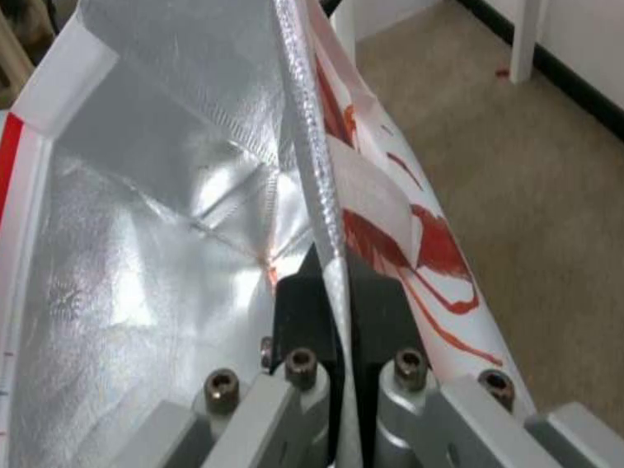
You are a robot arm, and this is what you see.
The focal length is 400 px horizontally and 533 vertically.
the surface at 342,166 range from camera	0.157 metres.
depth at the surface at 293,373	0.092 metres.
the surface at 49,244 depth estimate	0.252 metres.
